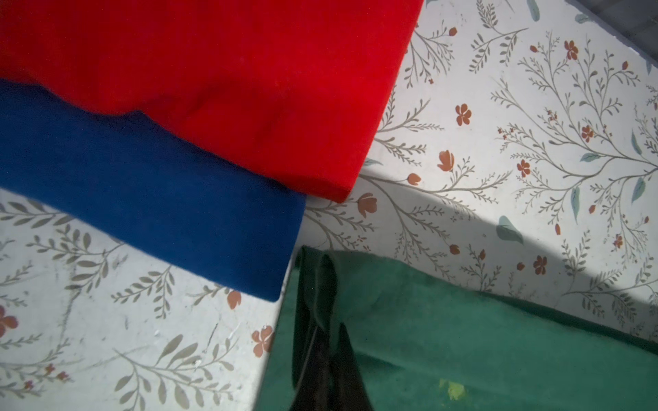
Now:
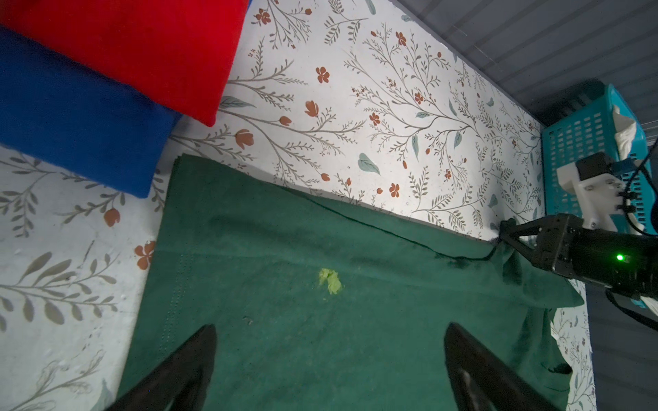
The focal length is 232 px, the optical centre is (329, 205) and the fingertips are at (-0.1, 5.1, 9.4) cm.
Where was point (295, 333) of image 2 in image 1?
out of view
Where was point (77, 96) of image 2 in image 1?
[223, 197]
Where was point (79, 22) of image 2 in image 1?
[241, 124]
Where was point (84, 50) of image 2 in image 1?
[239, 150]
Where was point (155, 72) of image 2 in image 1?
[303, 162]
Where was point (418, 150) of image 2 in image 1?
[579, 209]
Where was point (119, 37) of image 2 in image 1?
[275, 131]
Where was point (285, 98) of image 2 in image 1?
[416, 150]
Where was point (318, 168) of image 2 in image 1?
[446, 238]
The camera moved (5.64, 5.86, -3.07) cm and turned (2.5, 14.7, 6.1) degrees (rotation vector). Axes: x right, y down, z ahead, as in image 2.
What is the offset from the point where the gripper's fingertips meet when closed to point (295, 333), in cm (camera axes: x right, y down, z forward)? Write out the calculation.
In image 1: out of view, so can't triangulate
Estimated depth: about 19.5 cm
Right of the camera: about -2.8 cm
Down from the camera: about 10.1 cm
Offset = (right, down, depth) - fingertips = (-2.8, 10.1, 19.5) - (-0.1, 5.1, 9.4) = (-2.7, 5.0, 10.1) cm
Would the fingertips close on that exact spot? no
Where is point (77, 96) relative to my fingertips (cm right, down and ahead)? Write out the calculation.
In image 1: (223, 197)
Lens distortion: small
With the camera's turn undone = (223, 197) rotated by (-2.5, -14.7, -6.1) degrees = (140, 224)
Parallax in y = 224 - 96 = 128 px
Pixels from centre = 224 - 205 = 19 px
Depth = (focal length * move down - pixels from centre * move ahead) / parallax = (232 * 5.86 - 19 * (-3.07)) / 128 = (1359.52 - (-58.33)) / 128 = 1417.85 / 128 = 11.1 cm
Right of the camera: about -12.1 cm
Down from the camera: about -4.9 cm
Offset = (right, down, depth) - fingertips = (-12.1, -4.9, 11.1) - (-0.1, 5.1, 9.4) = (-12.0, -10.0, 1.7) cm
Would the fingertips close on that exact spot? no
